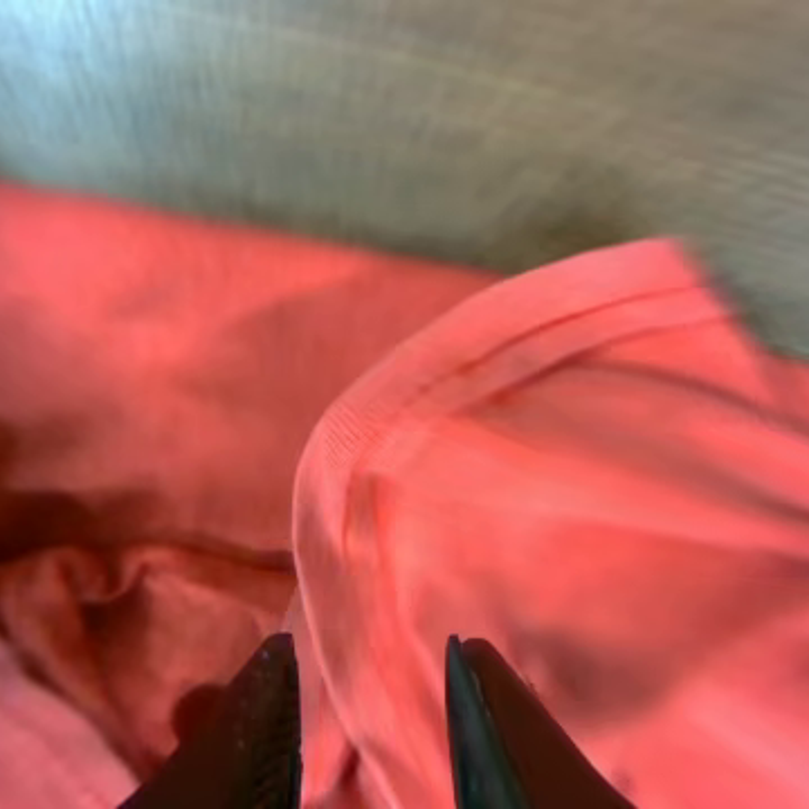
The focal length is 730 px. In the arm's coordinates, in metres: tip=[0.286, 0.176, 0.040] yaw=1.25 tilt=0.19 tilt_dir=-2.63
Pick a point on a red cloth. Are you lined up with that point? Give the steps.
Red cloth: pixel (778, 560)
Spot straight below the gripper: (419, 534)
Gap right in the picture ≈ 0.061 m
Gap up in the picture ≈ -0.001 m
Picture right, in the arm's axes = (cos(yaw), sin(yaw)) = (cos(1.25), sin(1.25)) = (0.315, 0.949)
Picture up, in the arm's axes = (-sin(yaw), cos(yaw)) = (-0.949, 0.315)
Move = gap right * picture right + gap up * picture up = 0.061 * (0.315, 0.949) + (-0.001) * (-0.949, 0.315) = (0.020, 0.058) m
Target = tip + move = (0.286, 0.176) + (0.020, 0.058) = (0.306, 0.234) m
Distance to move = sqrt(0.020^2 + 0.058^2) = 0.061 m
Lined up (within 0.02 m)? 0.061 >= 0.02, so no
